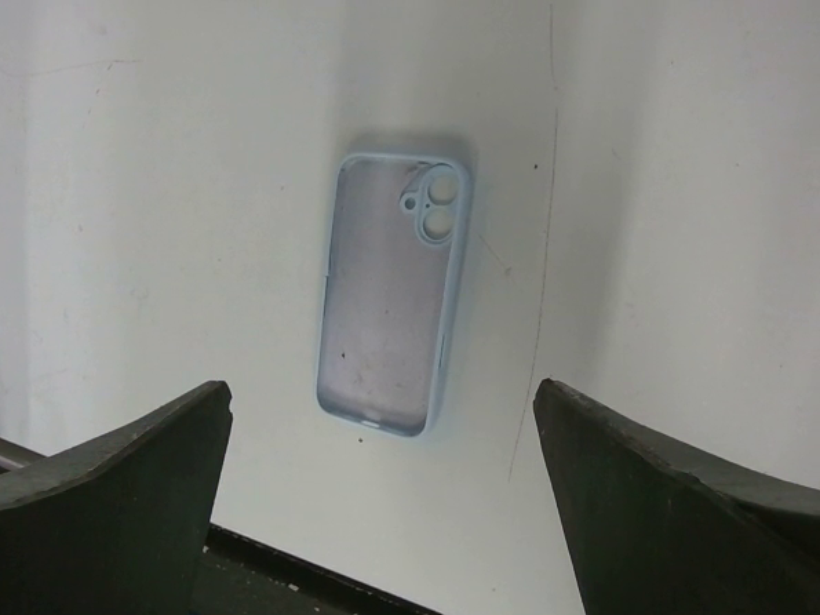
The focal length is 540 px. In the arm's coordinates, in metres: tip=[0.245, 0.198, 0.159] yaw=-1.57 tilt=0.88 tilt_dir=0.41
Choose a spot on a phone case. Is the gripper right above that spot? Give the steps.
Phone case: at (400, 219)
Going straight down, the gripper lands at: (506, 337)
Error right in the picture ≈ -0.057 m
Error up in the picture ≈ 0.062 m
Picture right, in the arm's axes = (cos(yaw), sin(yaw)) = (cos(-1.57), sin(-1.57)) = (0.001, -1.000)
Picture up, in the arm's axes = (-sin(yaw), cos(yaw)) = (1.000, 0.001)
Move = error right × picture right + error up × picture up = -0.057 × (0.001, -1.000) + 0.062 × (1.000, 0.001) = (0.062, 0.057) m
Goal = tip + move = (0.245, 0.198) + (0.062, 0.057) = (0.307, 0.255) m
Length of the move = √(0.062² + 0.057²) = 0.084 m
Lined up (within 0.02 m)? 0.084 ≥ 0.02, so no
